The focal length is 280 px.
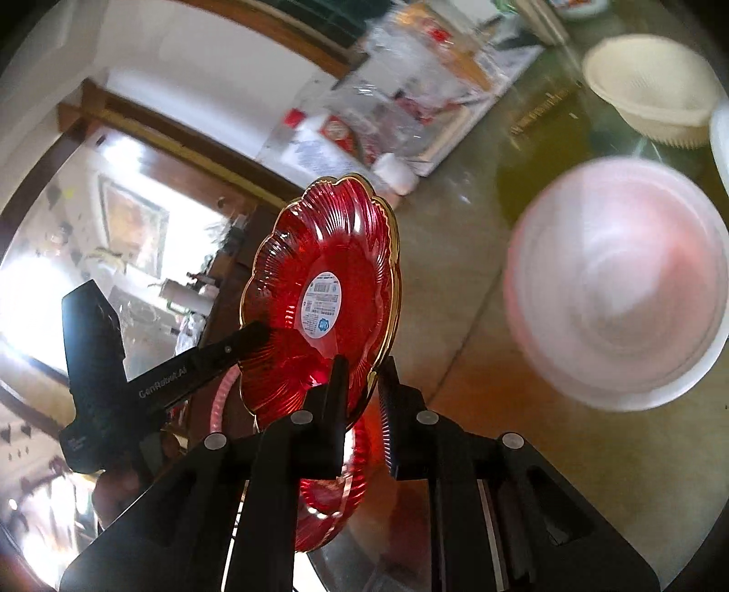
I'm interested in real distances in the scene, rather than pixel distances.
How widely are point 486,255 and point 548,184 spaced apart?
0.091m

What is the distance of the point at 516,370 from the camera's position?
0.180m

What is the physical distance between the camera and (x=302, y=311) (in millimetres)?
190

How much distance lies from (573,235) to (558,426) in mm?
122

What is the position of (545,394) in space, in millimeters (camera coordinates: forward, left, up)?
(155, -127, -66)

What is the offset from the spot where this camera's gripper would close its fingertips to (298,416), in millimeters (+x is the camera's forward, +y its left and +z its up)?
(-51, 20, 1)

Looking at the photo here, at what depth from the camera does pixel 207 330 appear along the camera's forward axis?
3.475 ft

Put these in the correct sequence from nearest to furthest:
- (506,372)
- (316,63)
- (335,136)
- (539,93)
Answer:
(506,372)
(539,93)
(335,136)
(316,63)

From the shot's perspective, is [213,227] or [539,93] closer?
[539,93]

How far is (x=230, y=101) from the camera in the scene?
1277mm

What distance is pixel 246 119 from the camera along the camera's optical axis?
1.410 m

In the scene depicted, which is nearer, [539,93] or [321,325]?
[321,325]

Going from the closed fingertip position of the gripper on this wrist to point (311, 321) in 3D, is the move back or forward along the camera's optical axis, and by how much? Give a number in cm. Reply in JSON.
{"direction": "forward", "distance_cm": 5.3}

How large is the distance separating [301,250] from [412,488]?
8.36 inches

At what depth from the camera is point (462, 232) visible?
0.912 ft

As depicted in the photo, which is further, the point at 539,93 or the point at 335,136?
the point at 335,136

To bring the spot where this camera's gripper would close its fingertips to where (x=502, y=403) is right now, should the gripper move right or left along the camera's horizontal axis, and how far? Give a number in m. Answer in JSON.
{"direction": "right", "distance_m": 0.103}

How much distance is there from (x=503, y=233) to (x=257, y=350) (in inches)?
9.20

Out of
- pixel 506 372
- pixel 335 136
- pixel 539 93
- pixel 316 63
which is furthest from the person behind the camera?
pixel 316 63

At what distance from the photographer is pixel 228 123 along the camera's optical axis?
141.6 centimetres

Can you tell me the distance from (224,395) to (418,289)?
985mm

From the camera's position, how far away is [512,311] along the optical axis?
0.203 meters

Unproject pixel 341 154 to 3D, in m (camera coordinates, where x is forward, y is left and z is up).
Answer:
(0.311, 0.024, 0.174)

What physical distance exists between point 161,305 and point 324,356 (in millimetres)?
1294

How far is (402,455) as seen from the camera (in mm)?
67

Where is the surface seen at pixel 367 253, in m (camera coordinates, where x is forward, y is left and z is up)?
(0.153, -0.004, 0.024)

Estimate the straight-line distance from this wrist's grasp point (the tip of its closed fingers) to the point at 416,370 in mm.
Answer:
144
